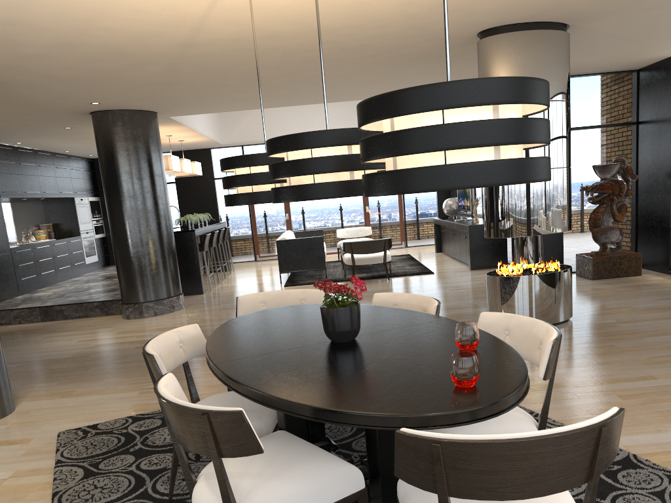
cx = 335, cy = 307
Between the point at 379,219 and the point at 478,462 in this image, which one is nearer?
the point at 478,462

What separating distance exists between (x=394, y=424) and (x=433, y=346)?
0.75 m

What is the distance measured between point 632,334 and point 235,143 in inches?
398

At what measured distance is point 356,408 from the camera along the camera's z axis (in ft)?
5.96

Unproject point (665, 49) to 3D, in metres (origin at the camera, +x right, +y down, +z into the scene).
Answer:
(3.83, -2.99, 6.72)

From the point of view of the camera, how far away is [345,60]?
19.1 ft

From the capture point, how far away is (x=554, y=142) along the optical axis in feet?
17.2

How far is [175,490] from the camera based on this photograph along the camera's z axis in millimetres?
2981

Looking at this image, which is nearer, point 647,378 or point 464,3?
point 647,378

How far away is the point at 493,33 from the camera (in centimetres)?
508

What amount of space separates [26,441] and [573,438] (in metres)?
3.62

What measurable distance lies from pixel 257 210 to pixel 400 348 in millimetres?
11805

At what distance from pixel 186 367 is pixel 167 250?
207 inches

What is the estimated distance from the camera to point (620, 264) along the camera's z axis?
303 inches

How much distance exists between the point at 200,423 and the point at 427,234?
12685 millimetres

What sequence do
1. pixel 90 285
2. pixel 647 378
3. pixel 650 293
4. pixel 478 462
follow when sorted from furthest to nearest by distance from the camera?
pixel 90 285
pixel 650 293
pixel 647 378
pixel 478 462

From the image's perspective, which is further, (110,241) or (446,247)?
(110,241)

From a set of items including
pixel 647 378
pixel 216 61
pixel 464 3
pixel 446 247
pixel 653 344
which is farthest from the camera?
pixel 446 247

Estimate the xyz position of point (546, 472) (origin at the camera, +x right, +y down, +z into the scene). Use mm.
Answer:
(541, 424, 1481)

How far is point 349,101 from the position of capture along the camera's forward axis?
42.2ft

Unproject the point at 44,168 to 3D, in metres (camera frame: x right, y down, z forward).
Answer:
(-5.53, -2.63, 10.99)

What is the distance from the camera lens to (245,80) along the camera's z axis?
633 centimetres

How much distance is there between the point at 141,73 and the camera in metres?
5.57
